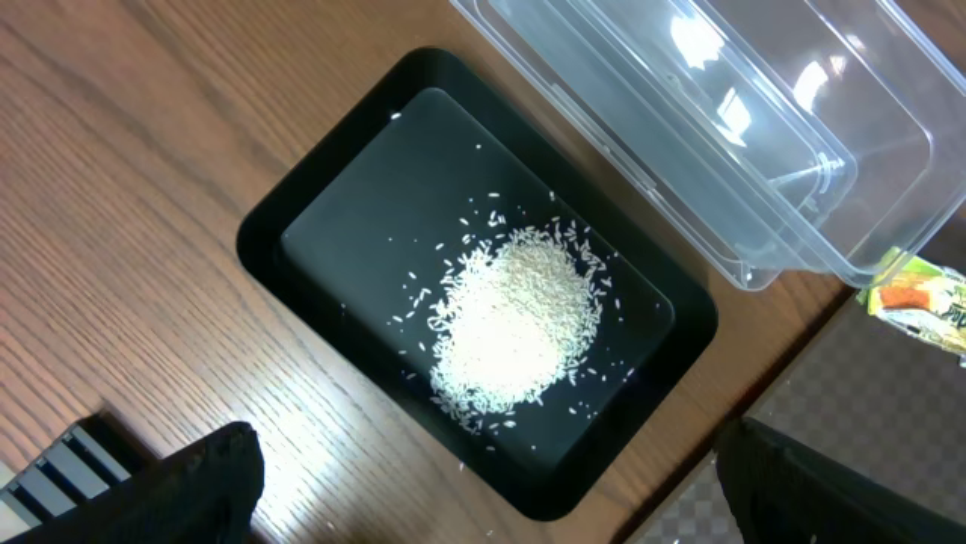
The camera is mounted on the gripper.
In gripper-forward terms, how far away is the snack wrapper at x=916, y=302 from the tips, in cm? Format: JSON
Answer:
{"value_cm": 24.3}
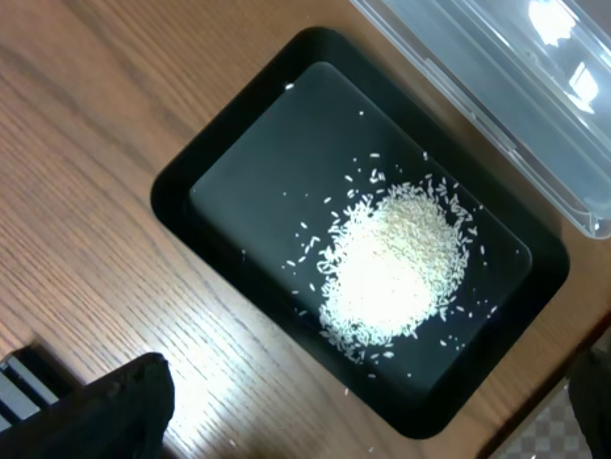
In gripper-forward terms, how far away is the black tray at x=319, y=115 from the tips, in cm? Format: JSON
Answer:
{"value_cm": 28.1}
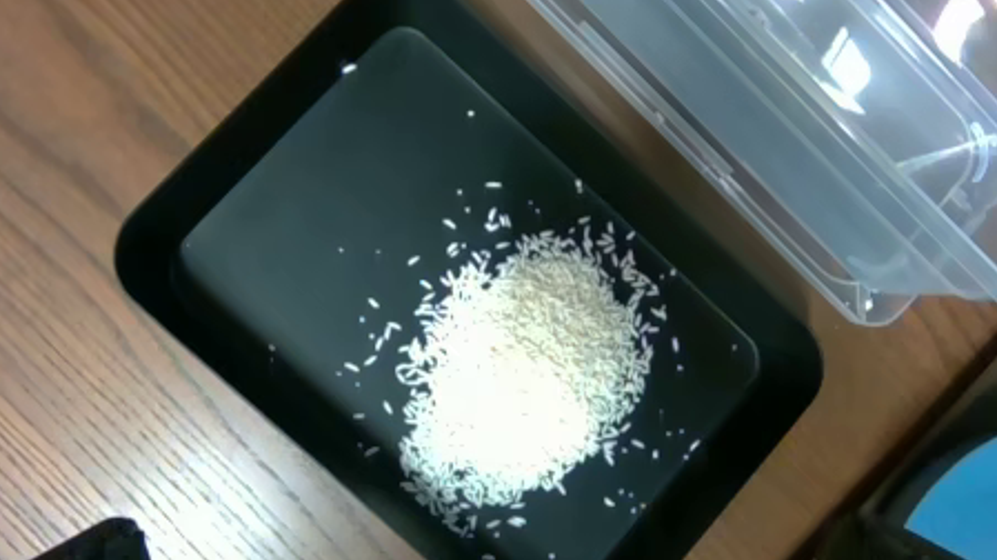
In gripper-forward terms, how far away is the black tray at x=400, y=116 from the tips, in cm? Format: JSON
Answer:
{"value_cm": 28.1}
